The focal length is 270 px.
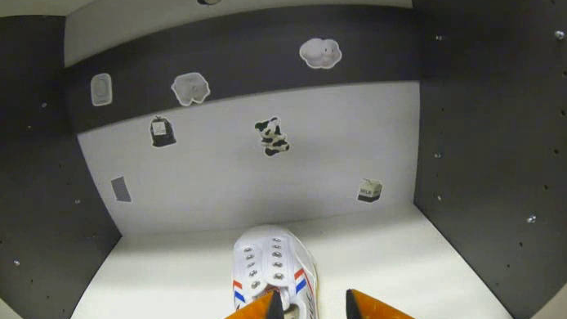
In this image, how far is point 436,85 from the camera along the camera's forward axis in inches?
10.34

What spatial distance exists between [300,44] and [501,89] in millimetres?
227

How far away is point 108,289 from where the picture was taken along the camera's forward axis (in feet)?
0.863

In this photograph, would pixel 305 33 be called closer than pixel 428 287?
No

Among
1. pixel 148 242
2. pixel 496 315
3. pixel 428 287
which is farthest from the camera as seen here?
pixel 148 242

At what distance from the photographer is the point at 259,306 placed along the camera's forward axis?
0.397 feet

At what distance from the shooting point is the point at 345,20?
274 mm

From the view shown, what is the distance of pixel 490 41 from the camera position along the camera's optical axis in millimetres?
149

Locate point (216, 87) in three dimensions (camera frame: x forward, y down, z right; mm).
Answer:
(304, -100, -83)

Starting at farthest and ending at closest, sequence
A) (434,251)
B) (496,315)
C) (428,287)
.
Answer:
(434,251), (428,287), (496,315)

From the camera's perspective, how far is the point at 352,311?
11.2 cm

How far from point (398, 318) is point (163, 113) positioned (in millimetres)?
340

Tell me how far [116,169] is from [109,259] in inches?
6.59

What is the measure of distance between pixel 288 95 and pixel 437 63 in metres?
0.187

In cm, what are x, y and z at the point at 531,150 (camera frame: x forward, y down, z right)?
(13.2, -1.1, 18.8)

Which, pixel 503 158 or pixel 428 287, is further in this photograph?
pixel 428 287

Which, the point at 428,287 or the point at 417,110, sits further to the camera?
the point at 417,110

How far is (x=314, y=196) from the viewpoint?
1.222 ft

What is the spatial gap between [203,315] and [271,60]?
342mm

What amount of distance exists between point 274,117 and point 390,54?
6.96 inches

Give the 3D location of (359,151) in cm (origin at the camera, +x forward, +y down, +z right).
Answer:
(34.7, -1.3, 10.4)

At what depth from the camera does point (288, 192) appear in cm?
36.8

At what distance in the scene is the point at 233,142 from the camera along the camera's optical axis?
13.16 inches
